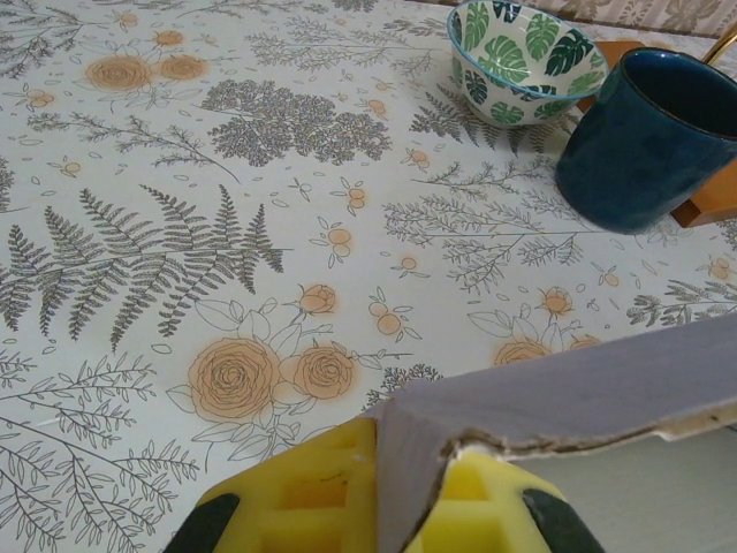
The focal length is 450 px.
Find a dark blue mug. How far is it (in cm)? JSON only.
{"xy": [656, 133], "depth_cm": 24.6}
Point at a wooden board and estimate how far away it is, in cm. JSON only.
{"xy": [712, 204], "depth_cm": 31.7}
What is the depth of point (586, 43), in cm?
34.1
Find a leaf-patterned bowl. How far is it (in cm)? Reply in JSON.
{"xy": [525, 66], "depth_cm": 37.2}
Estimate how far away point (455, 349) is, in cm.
23.4
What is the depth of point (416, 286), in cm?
25.2
